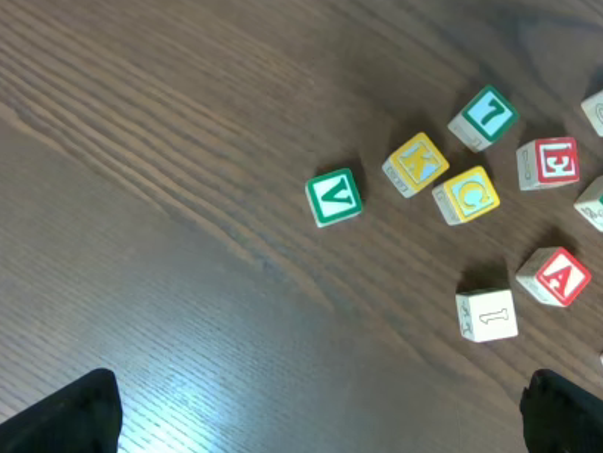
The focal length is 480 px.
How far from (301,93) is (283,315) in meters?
0.159

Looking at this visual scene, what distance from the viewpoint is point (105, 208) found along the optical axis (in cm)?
34.1

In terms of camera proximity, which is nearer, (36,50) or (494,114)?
(494,114)

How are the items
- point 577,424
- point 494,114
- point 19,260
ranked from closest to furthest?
point 577,424 → point 494,114 → point 19,260

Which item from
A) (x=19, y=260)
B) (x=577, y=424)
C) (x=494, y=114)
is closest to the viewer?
(x=577, y=424)

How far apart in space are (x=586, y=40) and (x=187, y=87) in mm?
300

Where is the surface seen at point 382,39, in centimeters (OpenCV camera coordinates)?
(6.0, -13.8, 35.2)

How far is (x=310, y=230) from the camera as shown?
1.117 feet

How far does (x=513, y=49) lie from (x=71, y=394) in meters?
0.372

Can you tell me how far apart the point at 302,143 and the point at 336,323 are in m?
0.130

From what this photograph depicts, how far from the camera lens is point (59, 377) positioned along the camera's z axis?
0.332 m

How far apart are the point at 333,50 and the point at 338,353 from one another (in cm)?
21.8

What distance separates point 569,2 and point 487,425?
320 millimetres

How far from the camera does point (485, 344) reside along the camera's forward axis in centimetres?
33.5

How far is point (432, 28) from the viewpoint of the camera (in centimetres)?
35.3

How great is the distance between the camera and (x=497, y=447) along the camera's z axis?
32.9 cm

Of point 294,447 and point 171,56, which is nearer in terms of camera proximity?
point 294,447

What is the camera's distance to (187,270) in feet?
1.107

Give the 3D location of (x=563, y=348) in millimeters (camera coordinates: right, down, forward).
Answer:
(188, 88, 335)

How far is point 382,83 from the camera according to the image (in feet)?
1.146

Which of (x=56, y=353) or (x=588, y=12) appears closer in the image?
(x=56, y=353)

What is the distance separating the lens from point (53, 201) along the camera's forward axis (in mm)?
341

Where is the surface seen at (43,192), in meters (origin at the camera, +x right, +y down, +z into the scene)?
(-0.181, -0.024, 0.341)
